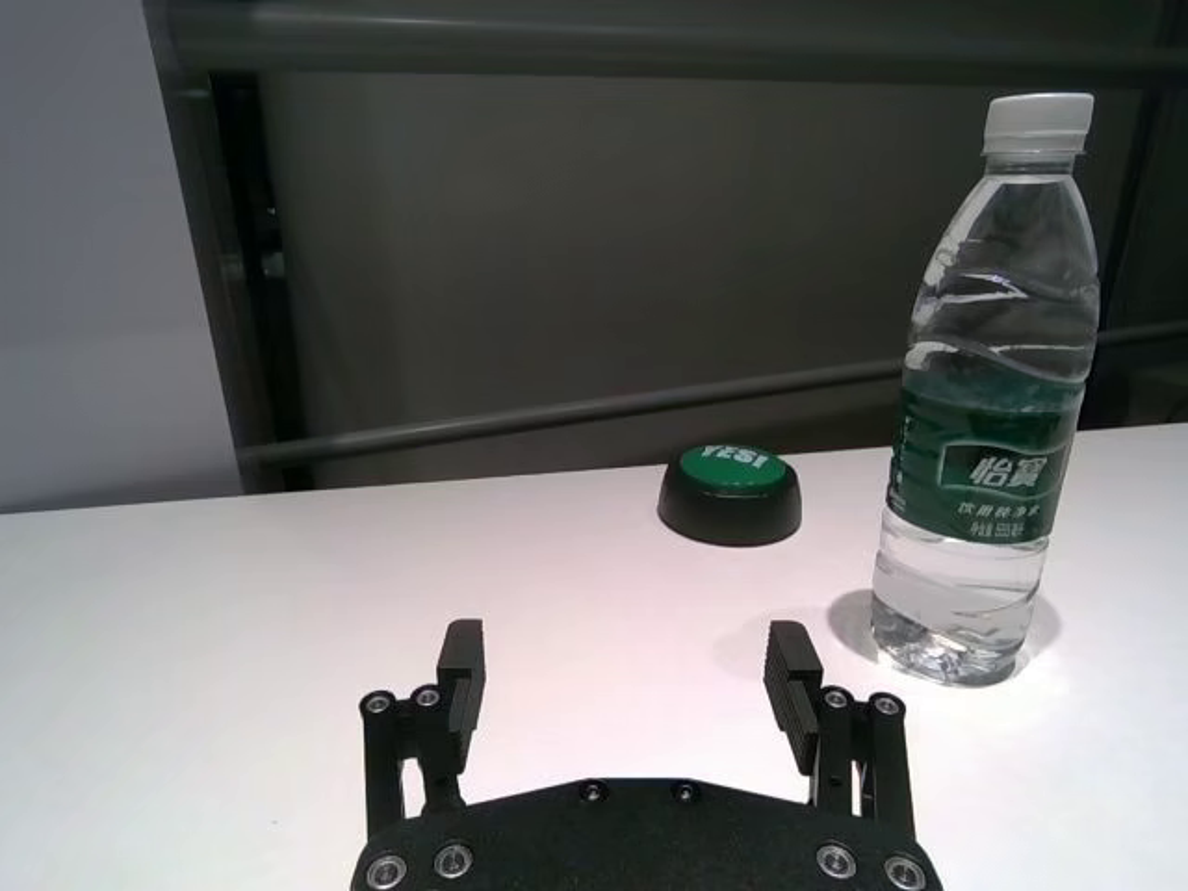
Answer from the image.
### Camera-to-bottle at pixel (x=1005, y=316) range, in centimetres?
25.1 cm

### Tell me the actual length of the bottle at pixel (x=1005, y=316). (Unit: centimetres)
22.1 cm

